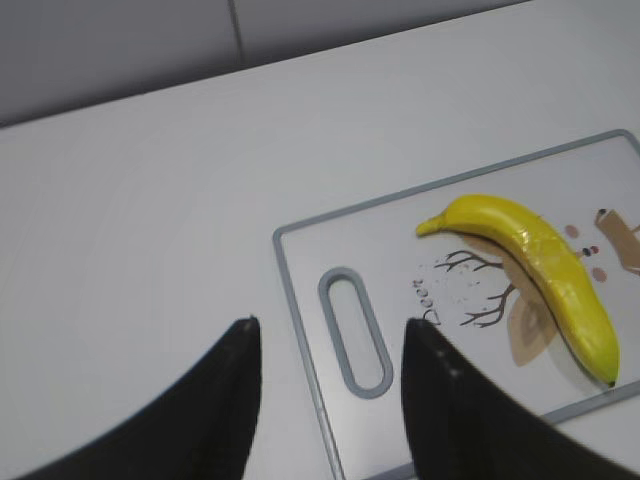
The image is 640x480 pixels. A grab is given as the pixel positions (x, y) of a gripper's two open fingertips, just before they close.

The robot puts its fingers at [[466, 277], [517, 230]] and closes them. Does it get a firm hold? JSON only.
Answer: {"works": false, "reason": "finger_hits_object"}

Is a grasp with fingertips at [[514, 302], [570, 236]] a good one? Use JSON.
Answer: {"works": true}

